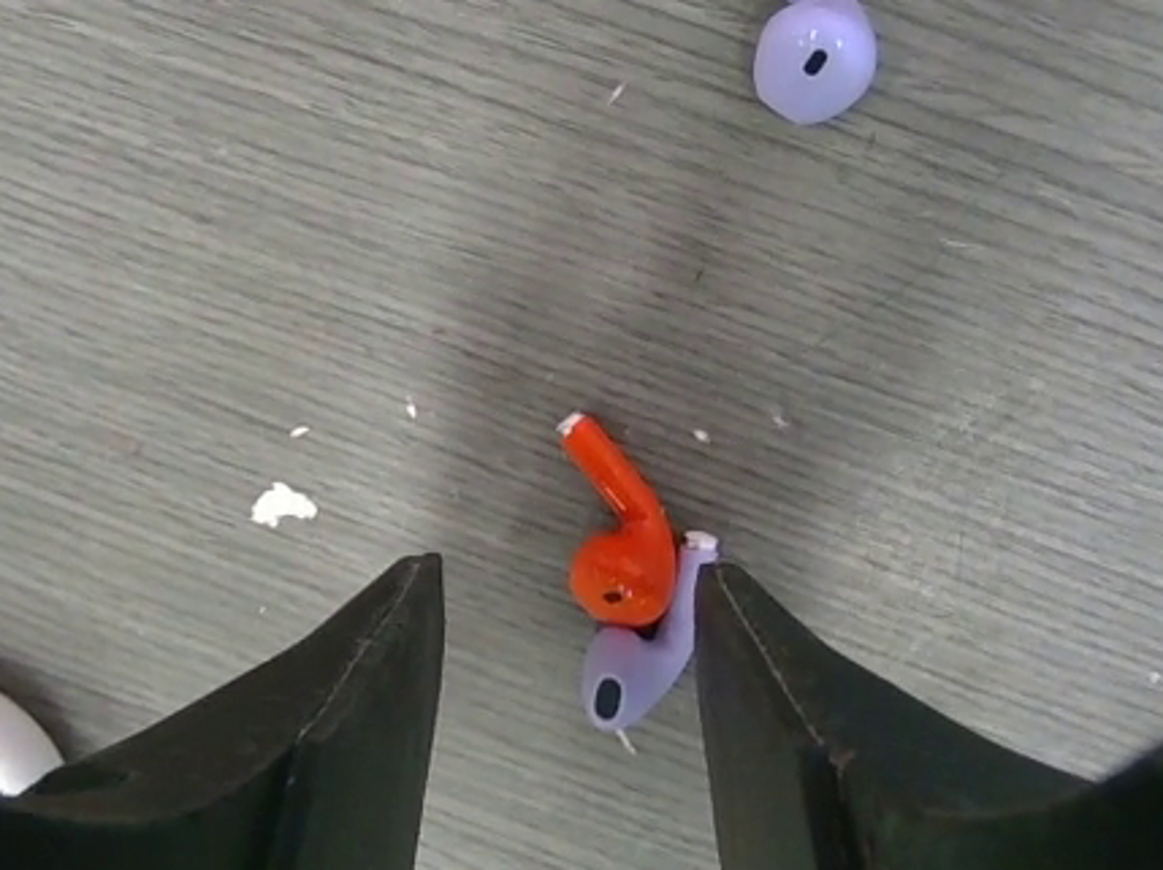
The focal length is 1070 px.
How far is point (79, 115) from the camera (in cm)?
15.9
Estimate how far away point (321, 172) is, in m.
0.158
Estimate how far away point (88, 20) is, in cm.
15.6
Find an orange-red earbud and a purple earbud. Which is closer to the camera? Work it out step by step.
Orange-red earbud: at (624, 567), depth ≈ 15.8 cm
Purple earbud: at (817, 58), depth ≈ 13.6 cm
Depths: 13.6 < 15.8
Closer: purple earbud
